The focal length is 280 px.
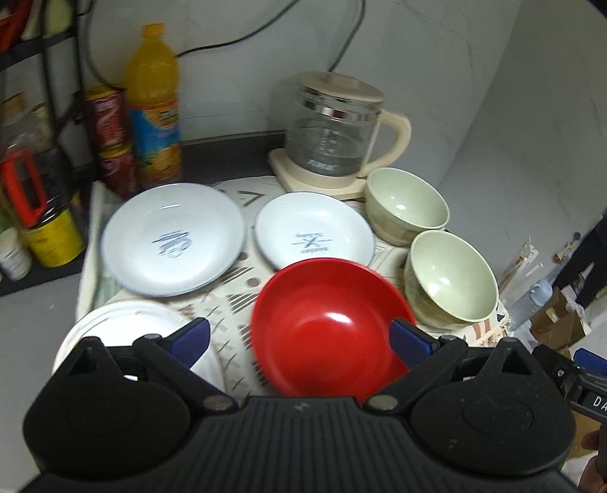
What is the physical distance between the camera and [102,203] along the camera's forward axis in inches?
12.93

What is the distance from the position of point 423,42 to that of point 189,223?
65.8cm

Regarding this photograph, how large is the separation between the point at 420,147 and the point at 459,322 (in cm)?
69.5

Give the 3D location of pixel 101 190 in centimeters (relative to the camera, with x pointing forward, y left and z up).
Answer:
(32.9, 29.0, 9.1)

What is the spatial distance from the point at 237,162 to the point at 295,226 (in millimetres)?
189

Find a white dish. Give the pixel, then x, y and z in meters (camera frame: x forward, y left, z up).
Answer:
[125, 322], at (0.265, 0.196, -0.078)

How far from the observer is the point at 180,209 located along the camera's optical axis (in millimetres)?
393

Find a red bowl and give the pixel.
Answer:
[330,326]

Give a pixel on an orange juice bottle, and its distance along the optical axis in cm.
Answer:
(154, 106), 31.4 cm

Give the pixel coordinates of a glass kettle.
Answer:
(334,133)

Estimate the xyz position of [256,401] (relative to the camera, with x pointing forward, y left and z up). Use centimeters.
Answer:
(6.0, 1.0, -3.5)

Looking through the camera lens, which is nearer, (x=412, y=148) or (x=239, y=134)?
(x=239, y=134)

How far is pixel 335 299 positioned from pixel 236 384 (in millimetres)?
145

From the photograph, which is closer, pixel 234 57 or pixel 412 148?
pixel 234 57

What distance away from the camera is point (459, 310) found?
1.228 ft

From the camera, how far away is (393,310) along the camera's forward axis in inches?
11.24

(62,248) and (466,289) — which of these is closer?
(62,248)

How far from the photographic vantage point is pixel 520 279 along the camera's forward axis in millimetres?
639

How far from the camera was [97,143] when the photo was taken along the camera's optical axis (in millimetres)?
327

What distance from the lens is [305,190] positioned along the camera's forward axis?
46.0 centimetres

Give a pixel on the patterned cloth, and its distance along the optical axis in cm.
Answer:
(235,300), 33.2 cm

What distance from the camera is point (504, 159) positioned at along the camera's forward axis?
0.760 m
